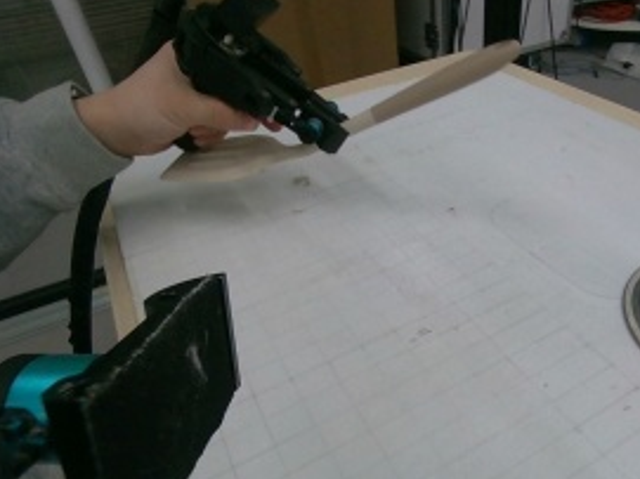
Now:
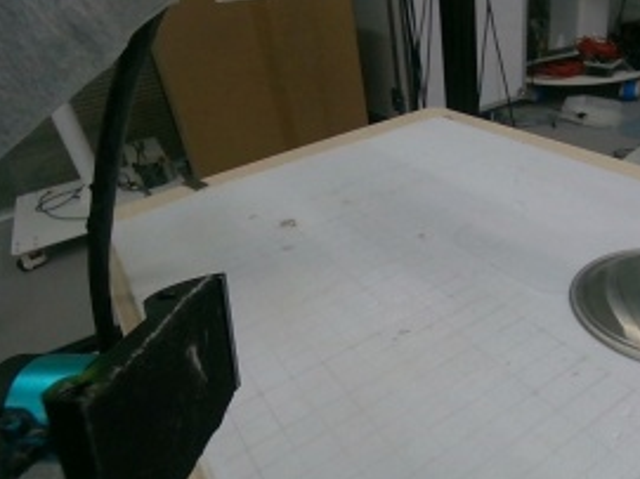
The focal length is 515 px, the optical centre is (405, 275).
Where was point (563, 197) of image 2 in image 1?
[618, 173]
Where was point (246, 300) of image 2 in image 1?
[247, 274]
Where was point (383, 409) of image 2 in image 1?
[394, 431]
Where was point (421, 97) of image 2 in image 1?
[458, 36]
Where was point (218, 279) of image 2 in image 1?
on the gripper
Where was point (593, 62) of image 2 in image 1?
out of view
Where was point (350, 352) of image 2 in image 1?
[361, 352]
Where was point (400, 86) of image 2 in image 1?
[435, 20]
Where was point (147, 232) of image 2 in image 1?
[146, 179]
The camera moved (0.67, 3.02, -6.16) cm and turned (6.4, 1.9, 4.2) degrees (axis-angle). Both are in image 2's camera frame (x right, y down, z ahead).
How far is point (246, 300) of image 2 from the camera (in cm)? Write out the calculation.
In image 1: (247, 274)
Lens distortion: small
Without the rotation = (247, 274) rotated by (-6.4, -1.9, -4.2) degrees = (229, 344)
Parallax in y = 344 - 300 = 44 px
Pixels from centre = 344 - 275 = 69 px
Depth = (focal length * move down - pixels from centre * move ahead) / parallax = (515 * 3.02 - 69 * (-6.16)) / 44 = (1555.3 - (-425.04)) / 44 = 1980.34 / 44 = 45.0 cm
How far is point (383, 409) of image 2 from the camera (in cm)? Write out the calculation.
In image 1: (394, 431)
Lens distortion: small
Without the rotation = (394, 431) rotated by (-6.4, -1.9, -4.2) degrees = (390, 497)
Parallax in y = 497 - 409 = 88 px
Pixels from centre = 497 - 275 = 222 px
Depth = (focal length * move down - pixels from centre * move ahead) / parallax = (515 * 3.02 - 222 * (-6.16)) / 88 = (1555.3 - (-1367.52)) / 88 = 2922.82 / 88 = 33.2 cm
